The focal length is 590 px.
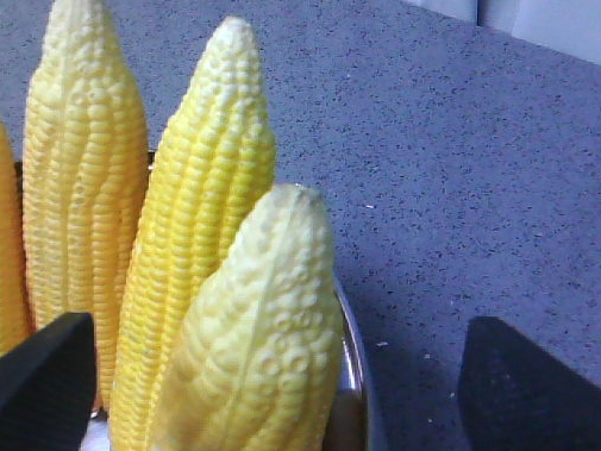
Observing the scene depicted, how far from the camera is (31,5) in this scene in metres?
0.602

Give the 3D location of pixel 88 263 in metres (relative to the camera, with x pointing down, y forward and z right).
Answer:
(0.014, 0.217, -0.078)

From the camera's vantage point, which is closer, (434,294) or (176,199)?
(176,199)

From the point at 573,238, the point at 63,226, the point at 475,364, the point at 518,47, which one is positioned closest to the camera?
the point at 475,364

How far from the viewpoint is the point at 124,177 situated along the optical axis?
20.9 centimetres

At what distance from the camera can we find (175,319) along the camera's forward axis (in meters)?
0.201

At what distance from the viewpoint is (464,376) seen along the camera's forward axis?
0.398 ft

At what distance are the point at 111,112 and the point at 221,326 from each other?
0.331ft

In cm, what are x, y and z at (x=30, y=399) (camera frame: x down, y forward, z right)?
(2.6, 8.9, -4.1)

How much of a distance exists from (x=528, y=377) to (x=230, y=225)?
0.113 meters

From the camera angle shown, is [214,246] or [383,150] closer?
[214,246]

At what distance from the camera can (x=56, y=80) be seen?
0.193 meters

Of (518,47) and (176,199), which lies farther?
(518,47)

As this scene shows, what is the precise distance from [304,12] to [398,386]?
0.358m

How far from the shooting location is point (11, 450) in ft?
0.276

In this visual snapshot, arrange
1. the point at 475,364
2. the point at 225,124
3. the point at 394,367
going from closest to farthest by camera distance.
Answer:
the point at 475,364
the point at 225,124
the point at 394,367

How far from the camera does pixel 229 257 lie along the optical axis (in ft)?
0.442

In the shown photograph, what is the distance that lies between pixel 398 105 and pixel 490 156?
8.3 cm

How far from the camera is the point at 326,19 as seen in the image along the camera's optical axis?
0.528m

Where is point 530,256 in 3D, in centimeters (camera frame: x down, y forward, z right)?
(1.9, 36.2, 13.8)

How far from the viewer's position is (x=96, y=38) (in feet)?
0.634

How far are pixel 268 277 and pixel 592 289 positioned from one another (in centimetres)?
27.8

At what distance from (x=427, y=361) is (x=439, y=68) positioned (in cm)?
24.8
